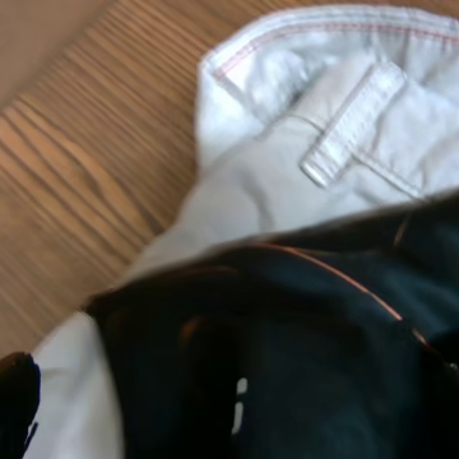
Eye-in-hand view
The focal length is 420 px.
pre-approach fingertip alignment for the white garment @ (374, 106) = 0.049 m right / 0.047 m up
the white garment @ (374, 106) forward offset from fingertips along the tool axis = 0.082 m
